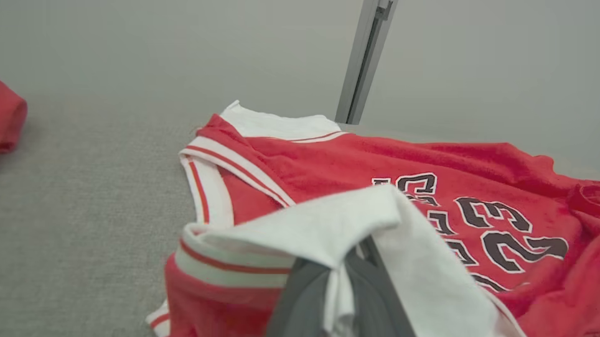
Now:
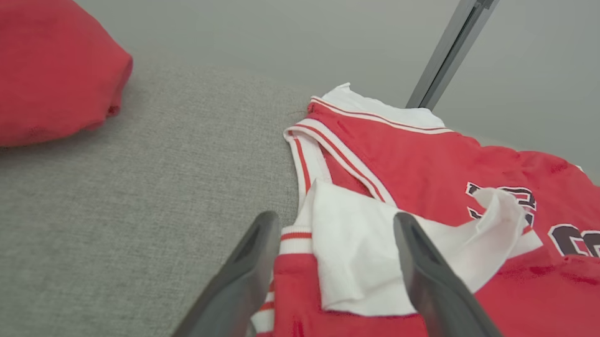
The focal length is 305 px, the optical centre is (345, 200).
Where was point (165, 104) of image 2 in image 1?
[61, 137]
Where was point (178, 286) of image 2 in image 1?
[50, 273]
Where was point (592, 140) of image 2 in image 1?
[514, 122]
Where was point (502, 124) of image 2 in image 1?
[428, 120]
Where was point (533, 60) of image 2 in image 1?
[439, 59]
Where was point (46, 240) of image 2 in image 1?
out of view
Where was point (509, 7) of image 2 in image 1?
[405, 16]
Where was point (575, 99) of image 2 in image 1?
[488, 88]
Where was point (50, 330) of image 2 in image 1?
out of view
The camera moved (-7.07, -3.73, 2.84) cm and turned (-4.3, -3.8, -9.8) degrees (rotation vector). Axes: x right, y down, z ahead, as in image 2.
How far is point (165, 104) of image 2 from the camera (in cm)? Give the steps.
In image 1: (61, 137)
Lens distortion: too large to triangulate
Estimated depth ≈ 22.0 cm
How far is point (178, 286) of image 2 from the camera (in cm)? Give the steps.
In image 1: (50, 273)
Lens distortion: too large to triangulate
Estimated depth ≈ 13.2 cm
